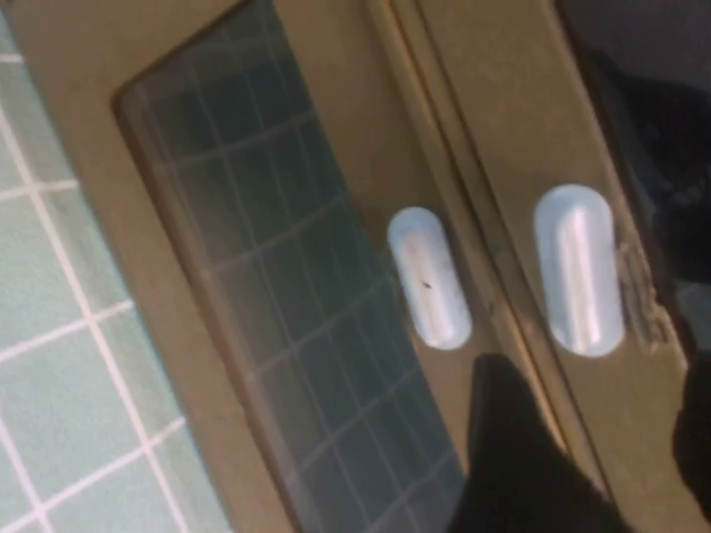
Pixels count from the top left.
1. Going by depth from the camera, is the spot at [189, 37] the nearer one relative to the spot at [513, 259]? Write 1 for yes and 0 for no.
0
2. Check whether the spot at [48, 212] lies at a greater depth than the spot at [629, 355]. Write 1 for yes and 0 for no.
1
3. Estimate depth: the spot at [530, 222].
15.7 cm.
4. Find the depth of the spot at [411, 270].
17.3 cm.
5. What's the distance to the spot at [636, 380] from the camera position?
15.6 cm.
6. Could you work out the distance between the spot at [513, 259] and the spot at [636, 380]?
3.9 cm.
